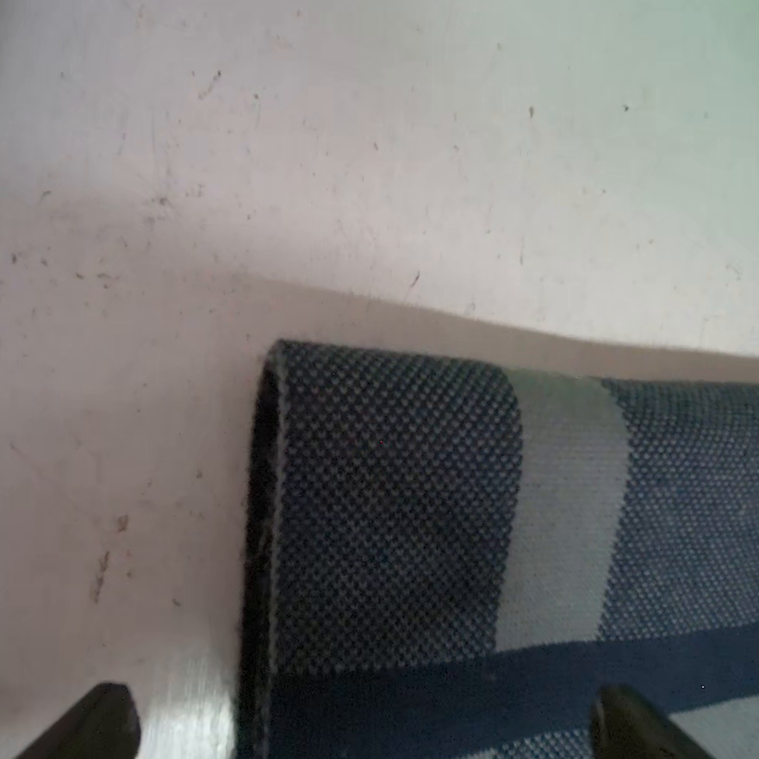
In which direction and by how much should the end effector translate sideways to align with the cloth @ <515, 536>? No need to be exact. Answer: right by 4 cm
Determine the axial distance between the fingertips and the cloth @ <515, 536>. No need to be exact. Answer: roughly 3 cm
